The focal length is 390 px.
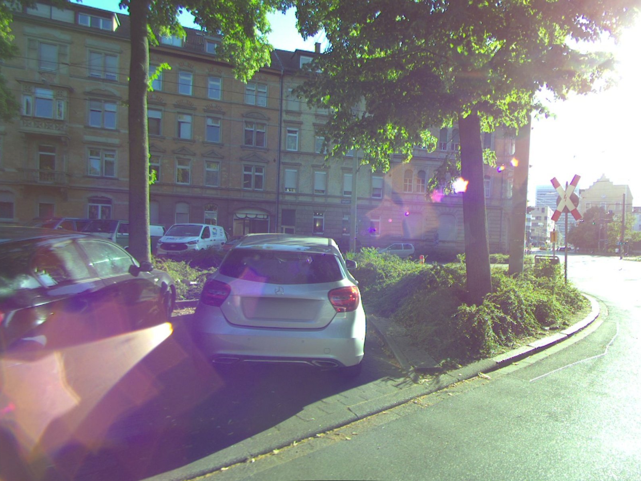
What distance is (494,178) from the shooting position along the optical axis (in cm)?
3934

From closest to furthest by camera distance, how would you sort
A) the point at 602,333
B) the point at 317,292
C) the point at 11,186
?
the point at 317,292, the point at 602,333, the point at 11,186

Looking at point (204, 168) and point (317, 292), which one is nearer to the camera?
point (317, 292)

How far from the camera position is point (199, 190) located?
33.5 meters

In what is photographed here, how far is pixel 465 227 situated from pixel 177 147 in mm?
30773

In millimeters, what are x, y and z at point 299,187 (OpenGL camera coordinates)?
(-1898, 4642, -36143)

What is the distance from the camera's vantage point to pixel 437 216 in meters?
38.9

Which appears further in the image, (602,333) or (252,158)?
(252,158)

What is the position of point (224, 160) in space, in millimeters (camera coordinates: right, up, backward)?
(-8177, 6542, -34123)

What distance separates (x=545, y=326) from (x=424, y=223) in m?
32.6

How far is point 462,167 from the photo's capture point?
635 cm

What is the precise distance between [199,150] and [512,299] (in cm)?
3117

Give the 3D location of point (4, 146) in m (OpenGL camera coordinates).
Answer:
(-22.33, 6.39, -29.01)

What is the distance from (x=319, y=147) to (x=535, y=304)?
496cm

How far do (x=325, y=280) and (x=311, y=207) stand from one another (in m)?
32.8

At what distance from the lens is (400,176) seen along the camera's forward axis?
125ft

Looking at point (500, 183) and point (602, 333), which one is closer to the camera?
point (602, 333)

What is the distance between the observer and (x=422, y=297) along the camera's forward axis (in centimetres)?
597

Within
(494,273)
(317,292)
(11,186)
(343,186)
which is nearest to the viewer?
(317,292)

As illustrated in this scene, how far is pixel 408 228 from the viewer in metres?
38.8

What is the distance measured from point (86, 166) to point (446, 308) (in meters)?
32.7

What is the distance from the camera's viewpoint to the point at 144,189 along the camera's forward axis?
790 cm

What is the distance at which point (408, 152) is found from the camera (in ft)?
33.3
